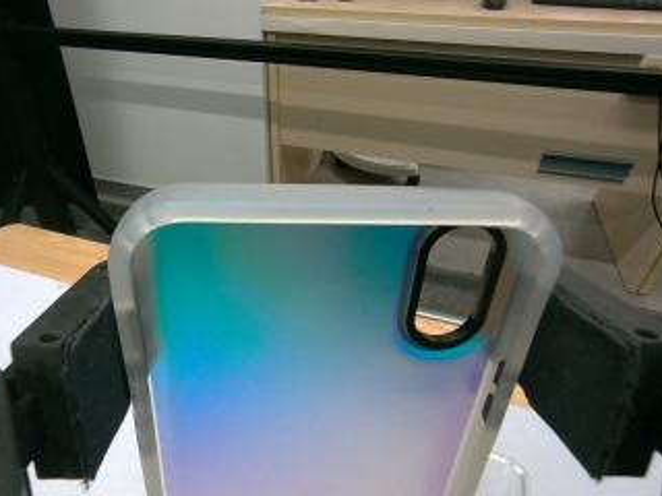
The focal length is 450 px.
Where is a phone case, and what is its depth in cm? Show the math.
Position in the image: (303, 399)
Endpoints: (123, 339), (530, 339)
Apparent size = 530 - 123 = 407 px
Actual size: about 7.0 cm
Depth = focal length * actual size / apparent size = 450 * 7.0 / 407 = 7.7 cm
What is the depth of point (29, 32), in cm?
121.8
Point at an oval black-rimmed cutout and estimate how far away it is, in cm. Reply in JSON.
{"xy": [427, 342], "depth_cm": 8.0}
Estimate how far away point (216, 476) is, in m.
0.091
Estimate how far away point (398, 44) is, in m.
1.163
